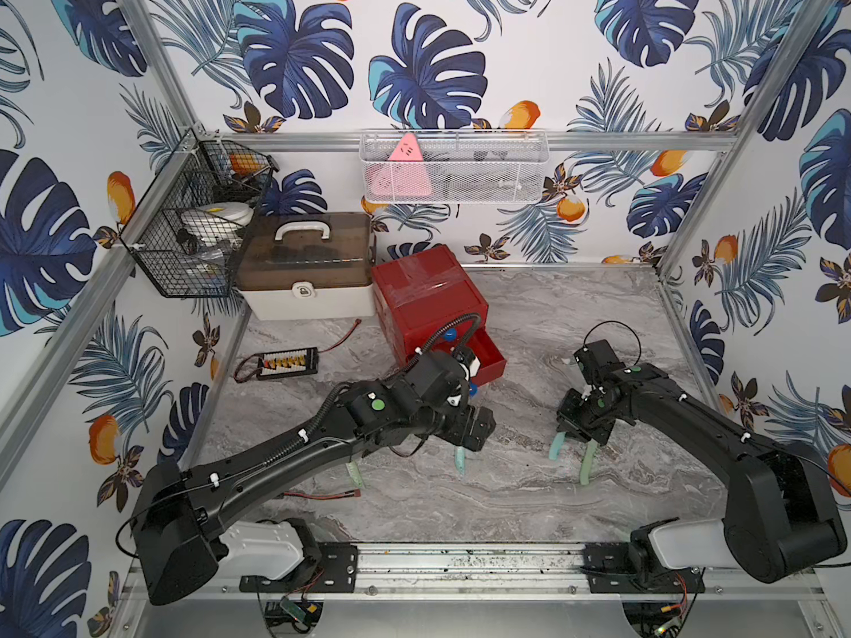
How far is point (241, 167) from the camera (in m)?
0.980
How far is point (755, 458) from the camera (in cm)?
45.7
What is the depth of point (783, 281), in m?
0.841
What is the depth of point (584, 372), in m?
0.748
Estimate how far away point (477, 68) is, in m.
0.844
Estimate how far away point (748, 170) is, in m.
0.923
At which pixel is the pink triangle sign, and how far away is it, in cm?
(408, 151), 90.1 cm
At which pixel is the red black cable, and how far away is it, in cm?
(355, 492), 84.7 cm
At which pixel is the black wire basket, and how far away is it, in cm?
(189, 238), 84.5 cm
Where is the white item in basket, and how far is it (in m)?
(221, 225), 0.817 m
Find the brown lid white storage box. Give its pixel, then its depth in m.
(305, 266), 1.021 m
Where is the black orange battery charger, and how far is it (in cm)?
(287, 363), 101.3 cm
